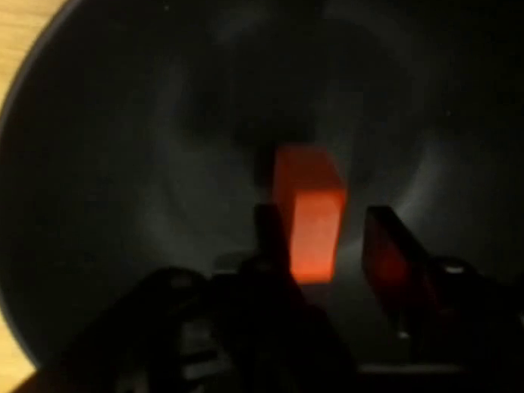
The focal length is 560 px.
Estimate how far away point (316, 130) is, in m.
0.190
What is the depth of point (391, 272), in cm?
14.6
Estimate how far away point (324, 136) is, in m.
0.191
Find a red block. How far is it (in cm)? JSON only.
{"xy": [314, 224], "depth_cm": 15.8}
